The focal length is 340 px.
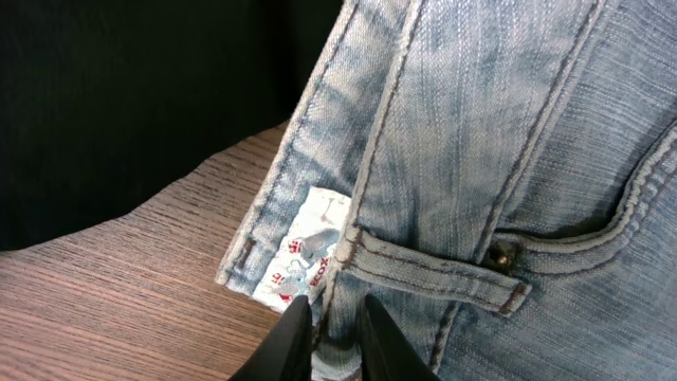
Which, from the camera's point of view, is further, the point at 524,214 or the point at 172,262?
the point at 172,262

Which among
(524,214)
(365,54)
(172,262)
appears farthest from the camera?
(172,262)

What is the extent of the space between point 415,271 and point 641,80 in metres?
0.091

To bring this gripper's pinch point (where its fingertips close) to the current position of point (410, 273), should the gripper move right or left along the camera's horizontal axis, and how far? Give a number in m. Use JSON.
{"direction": "right", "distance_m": 0.022}

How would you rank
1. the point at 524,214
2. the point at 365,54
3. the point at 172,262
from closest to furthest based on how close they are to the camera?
the point at 365,54, the point at 524,214, the point at 172,262

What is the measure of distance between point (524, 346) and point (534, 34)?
102 mm

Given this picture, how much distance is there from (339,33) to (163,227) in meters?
0.096

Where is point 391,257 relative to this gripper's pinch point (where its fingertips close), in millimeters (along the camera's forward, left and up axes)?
(2, -16, 15)

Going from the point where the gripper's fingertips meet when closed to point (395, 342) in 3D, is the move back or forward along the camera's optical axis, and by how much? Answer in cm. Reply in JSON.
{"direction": "back", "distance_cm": 2.8}

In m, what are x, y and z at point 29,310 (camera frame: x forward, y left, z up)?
(0.138, 0.126, -0.048)

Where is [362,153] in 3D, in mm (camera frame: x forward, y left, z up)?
(94, -6, 10)

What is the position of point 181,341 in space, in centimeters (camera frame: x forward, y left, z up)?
(14.2, 6.6, -6.2)

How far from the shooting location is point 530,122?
0.099 meters

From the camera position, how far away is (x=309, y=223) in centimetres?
9.7

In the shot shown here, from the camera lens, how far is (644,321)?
128 mm

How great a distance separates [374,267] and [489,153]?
0.151ft

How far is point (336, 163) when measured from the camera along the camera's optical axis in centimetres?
9.5

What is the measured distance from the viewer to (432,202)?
98mm

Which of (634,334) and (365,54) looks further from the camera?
(634,334)

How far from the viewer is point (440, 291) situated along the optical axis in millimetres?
104

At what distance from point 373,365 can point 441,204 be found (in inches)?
1.91

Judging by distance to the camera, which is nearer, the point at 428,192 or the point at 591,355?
the point at 428,192

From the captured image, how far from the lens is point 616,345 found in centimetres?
12.8

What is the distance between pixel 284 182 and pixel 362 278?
3.5cm

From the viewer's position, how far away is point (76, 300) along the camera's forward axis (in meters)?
0.137

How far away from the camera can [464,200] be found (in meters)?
0.100

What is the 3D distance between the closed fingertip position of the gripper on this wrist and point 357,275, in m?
0.012
